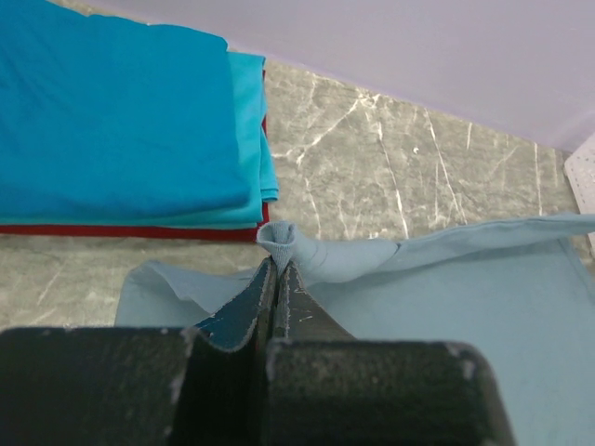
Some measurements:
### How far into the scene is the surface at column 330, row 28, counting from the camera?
Looks like 464 mm.

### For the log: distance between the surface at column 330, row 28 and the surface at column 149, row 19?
My estimate is 230 mm.

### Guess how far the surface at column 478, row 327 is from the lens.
About 445 mm from the camera.

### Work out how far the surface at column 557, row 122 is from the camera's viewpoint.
Maybe 612 mm.

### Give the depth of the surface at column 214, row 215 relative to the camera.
Somewhere near 322 mm.

